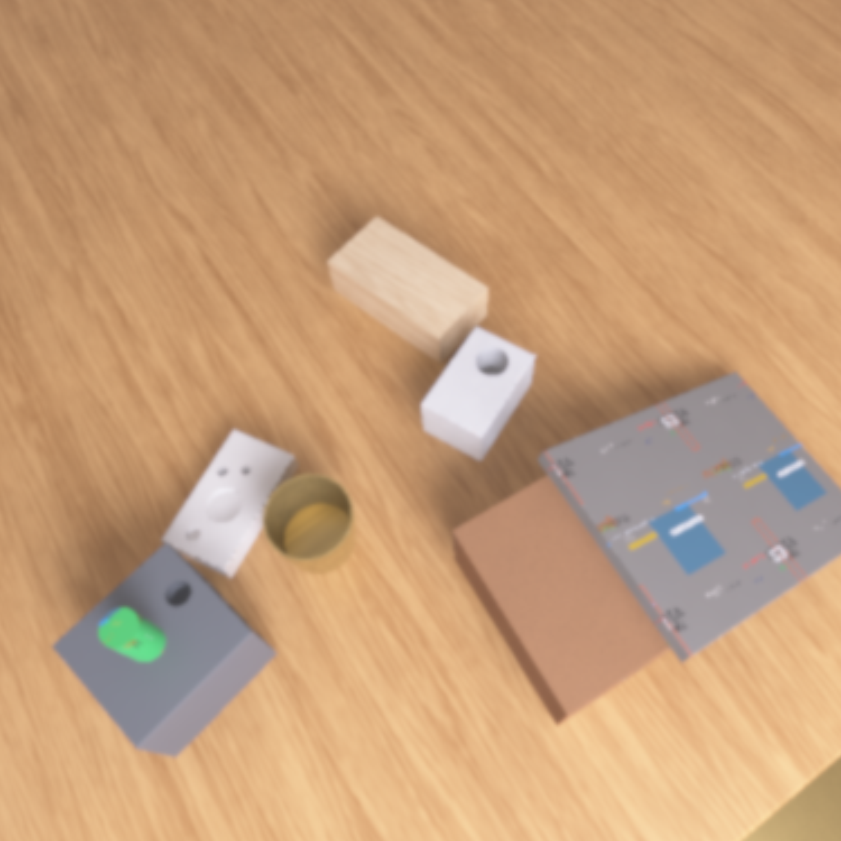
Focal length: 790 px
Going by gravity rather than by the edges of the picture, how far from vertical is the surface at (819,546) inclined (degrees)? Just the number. 71
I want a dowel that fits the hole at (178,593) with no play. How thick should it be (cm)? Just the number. 1.4
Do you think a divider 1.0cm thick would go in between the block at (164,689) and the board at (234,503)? no
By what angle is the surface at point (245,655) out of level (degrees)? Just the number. 89
